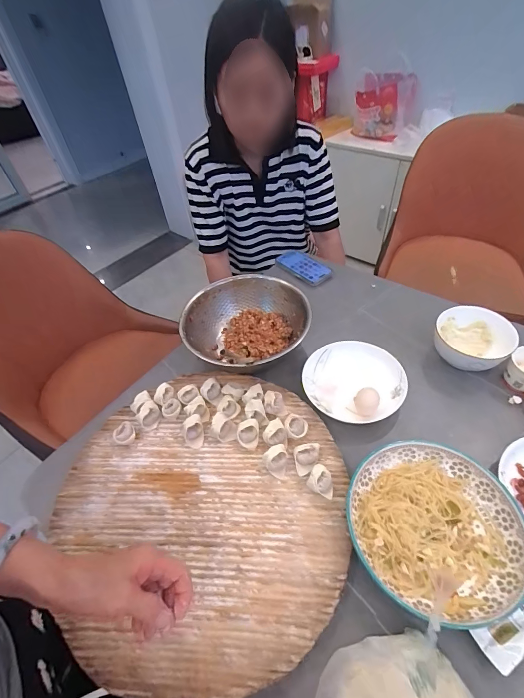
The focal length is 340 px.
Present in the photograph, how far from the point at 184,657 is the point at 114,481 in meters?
0.246

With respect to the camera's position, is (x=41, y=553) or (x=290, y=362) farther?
(x=290, y=362)

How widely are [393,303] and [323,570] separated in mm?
542

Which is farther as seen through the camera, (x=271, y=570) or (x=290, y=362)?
(x=290, y=362)

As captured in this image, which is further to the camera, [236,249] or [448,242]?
[448,242]

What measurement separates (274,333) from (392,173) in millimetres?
1401

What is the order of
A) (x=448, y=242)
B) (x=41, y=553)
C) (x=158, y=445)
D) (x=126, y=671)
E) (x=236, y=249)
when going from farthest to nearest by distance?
(x=448, y=242)
(x=236, y=249)
(x=158, y=445)
(x=126, y=671)
(x=41, y=553)

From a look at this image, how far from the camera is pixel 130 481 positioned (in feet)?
1.734

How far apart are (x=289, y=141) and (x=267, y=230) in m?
0.224

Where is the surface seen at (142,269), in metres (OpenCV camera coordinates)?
(-0.731, -0.486, 2.117)

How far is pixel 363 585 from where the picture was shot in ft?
1.405

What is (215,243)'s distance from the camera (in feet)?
3.144

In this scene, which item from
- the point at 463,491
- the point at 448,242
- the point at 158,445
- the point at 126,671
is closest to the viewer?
the point at 126,671

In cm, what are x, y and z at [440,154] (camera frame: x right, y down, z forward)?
(68.7, -74.7, 132.5)

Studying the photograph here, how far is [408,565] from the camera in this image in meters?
0.428

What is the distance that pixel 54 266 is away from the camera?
1007mm

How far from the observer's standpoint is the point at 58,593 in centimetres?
28.7

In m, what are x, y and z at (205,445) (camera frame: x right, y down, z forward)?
(-0.091, 0.156, 0.556)

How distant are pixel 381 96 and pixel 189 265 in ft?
4.280

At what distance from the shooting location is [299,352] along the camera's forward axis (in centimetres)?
67.4

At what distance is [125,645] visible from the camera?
1.315ft

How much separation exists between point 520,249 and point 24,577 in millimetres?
2176

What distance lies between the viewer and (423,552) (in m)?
0.430
